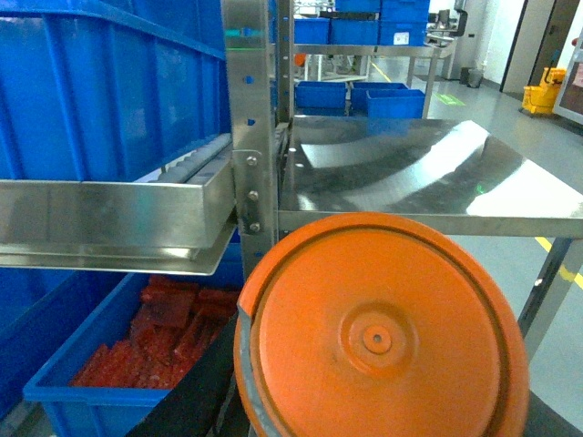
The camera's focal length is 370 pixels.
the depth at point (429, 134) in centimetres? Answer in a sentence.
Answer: The depth at point (429, 134) is 98.9 centimeters.
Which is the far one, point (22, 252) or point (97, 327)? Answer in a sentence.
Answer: Of point (22, 252) and point (97, 327), the one with the larger depth is point (97, 327).
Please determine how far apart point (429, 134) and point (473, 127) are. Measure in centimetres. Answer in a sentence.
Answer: The real-world distance between point (429, 134) and point (473, 127) is approximately 15.1 centimeters.
